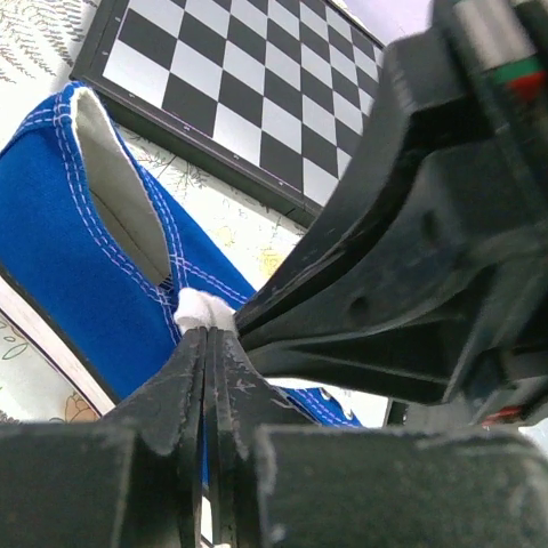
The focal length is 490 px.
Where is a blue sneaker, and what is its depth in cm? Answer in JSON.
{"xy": [83, 244], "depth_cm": 17.1}
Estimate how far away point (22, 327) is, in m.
0.188
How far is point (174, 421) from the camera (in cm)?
7.8
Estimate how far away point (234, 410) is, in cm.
8.4
